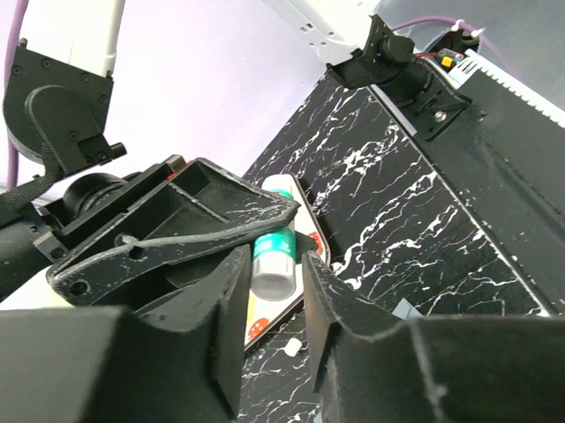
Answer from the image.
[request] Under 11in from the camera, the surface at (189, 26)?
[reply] no
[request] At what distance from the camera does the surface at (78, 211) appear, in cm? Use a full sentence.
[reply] In this image, the depth of the surface at (78, 211) is roughly 23.3cm.
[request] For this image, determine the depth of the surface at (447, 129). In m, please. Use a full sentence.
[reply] The surface at (447, 129) has a depth from the camera of 0.458m.
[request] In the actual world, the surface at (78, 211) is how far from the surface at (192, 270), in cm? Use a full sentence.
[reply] Going straight from the surface at (78, 211) to the surface at (192, 270) covers 10.9cm.
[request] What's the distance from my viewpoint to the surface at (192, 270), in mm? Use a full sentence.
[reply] Looking through the camera, the surface at (192, 270) is about 184mm away.
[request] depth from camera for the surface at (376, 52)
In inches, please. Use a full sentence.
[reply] The z-distance from the camera to the surface at (376, 52) is 16.6in.
